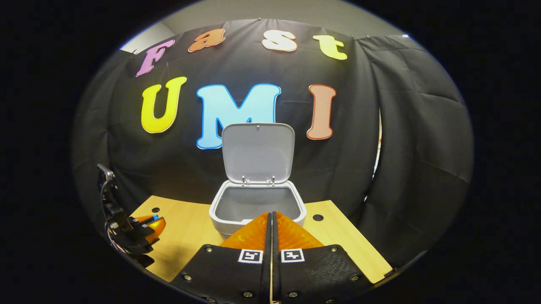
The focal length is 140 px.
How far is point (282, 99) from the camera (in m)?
0.523
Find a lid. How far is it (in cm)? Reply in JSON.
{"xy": [258, 142], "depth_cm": 34.6}
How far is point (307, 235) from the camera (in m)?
0.088
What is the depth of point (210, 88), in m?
0.451
